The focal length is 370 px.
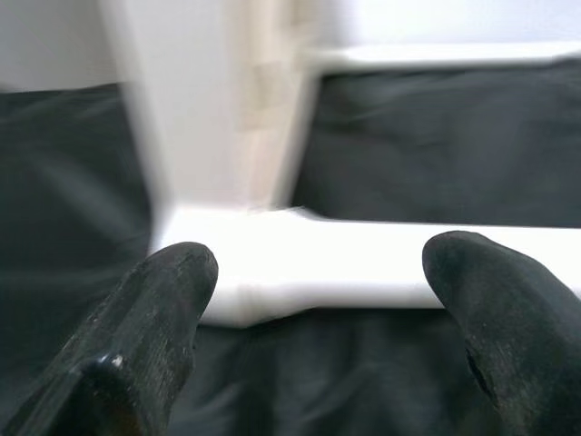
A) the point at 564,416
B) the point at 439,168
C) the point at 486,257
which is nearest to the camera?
the point at 564,416

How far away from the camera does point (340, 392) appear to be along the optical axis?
14.0 centimetres

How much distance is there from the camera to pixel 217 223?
0.515ft

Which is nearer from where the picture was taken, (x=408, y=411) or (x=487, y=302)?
(x=487, y=302)

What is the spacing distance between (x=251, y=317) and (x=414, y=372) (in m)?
0.067

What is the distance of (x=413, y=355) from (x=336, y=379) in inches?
1.25

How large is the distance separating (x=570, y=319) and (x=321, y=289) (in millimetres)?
93

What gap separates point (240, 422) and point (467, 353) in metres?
0.091

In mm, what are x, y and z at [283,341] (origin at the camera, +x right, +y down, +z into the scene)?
(-2, 55, 153)

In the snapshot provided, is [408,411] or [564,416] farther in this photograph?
[408,411]

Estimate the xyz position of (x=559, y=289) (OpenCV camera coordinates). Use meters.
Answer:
(0.049, 0.015, 0.067)

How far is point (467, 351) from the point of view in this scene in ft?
0.274

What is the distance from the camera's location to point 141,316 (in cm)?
6.4

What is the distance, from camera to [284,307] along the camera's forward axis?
15.0cm

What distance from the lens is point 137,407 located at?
0.060 meters

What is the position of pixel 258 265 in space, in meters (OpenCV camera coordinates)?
(-0.013, 0.022, 0.147)

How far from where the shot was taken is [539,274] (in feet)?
0.230

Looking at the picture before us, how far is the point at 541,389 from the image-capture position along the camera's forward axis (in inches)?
2.37

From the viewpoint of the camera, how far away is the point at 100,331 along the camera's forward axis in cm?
6.1

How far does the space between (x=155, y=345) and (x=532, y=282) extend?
0.070 metres

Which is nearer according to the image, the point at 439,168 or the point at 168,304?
the point at 168,304

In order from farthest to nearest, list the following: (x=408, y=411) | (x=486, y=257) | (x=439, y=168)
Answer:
(x=439, y=168) → (x=408, y=411) → (x=486, y=257)
